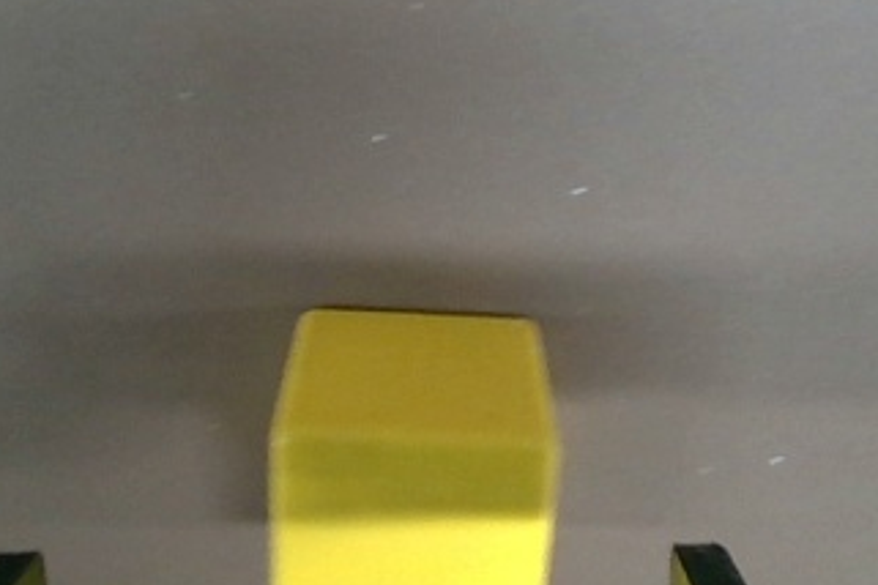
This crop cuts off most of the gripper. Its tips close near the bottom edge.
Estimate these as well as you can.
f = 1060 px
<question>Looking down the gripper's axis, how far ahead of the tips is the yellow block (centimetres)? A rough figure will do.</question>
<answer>3 centimetres.</answer>
